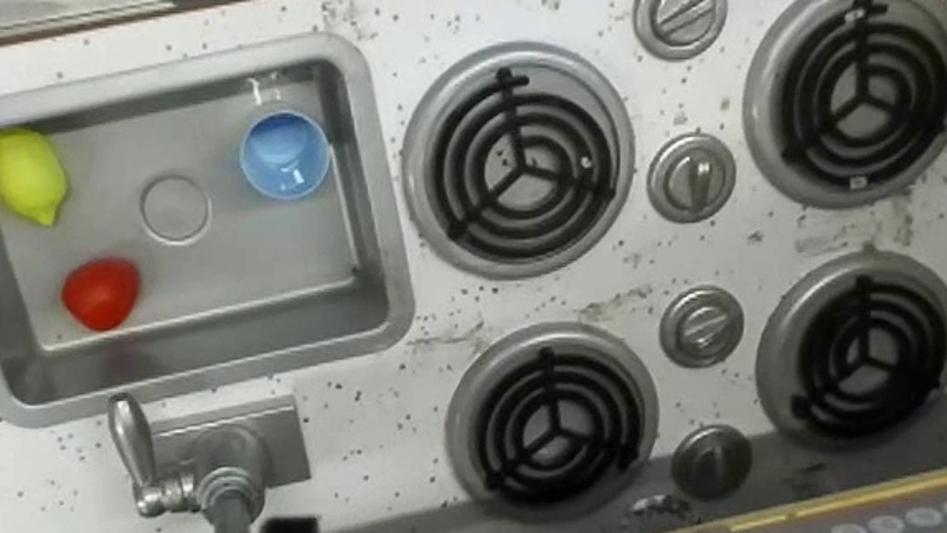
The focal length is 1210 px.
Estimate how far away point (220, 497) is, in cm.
65.0
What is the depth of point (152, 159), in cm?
71.4
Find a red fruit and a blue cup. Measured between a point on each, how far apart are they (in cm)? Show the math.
Red fruit: at (101, 296), depth ≈ 71.1 cm
Blue cup: at (284, 152), depth ≈ 67.1 cm
Difference across the image ≈ 13.6 cm
Depth difference = 71.1 - 67.1 = 4.0 cm
Distance = sqrt(difference across the image^2 + depth difference^2) = sqrt(13.6^2 + 4.0^2) = 14.2 cm
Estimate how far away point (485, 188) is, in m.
0.67
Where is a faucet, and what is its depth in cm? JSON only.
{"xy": [226, 459], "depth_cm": 67.4}
